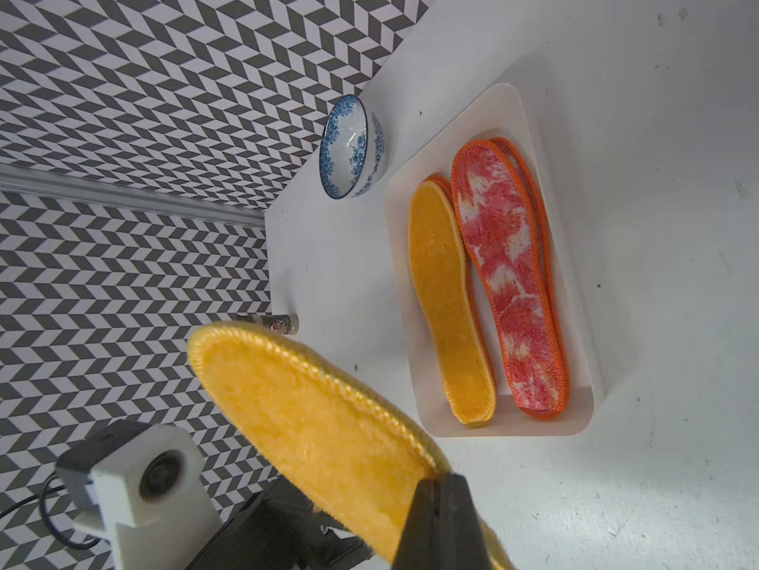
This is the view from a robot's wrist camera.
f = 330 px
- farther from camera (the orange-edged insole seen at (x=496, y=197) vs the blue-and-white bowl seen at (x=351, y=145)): blue-and-white bowl
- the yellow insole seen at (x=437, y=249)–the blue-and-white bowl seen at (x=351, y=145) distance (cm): 24
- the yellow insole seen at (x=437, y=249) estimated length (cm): 23
